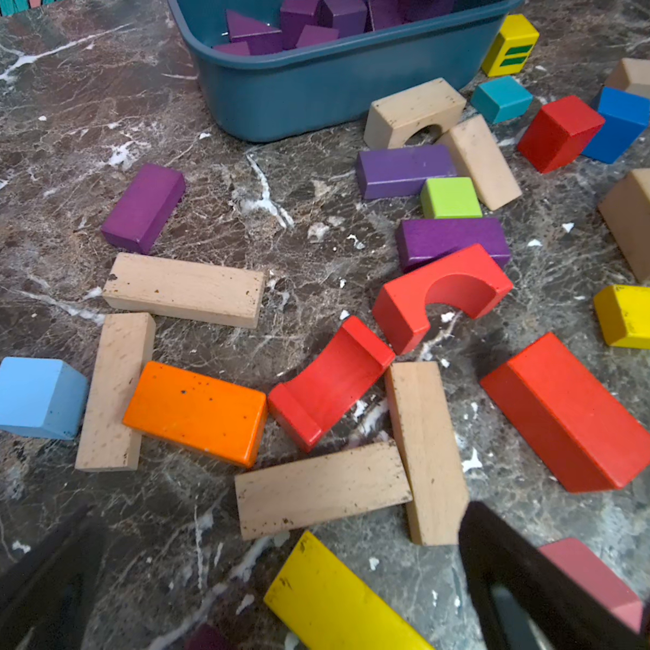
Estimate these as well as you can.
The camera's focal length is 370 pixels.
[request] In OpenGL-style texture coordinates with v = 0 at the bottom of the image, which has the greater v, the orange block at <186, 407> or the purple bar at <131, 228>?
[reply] The purple bar
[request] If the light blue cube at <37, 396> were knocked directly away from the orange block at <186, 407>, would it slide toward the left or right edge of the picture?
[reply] Left
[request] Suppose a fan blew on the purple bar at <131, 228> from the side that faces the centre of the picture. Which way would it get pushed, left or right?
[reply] Left
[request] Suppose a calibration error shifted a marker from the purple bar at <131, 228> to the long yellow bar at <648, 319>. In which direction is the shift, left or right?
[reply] Right
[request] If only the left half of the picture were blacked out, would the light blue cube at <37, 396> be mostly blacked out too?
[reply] Yes
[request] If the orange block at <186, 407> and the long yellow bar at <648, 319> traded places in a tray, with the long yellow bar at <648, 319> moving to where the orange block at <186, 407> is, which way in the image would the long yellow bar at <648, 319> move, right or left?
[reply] Left
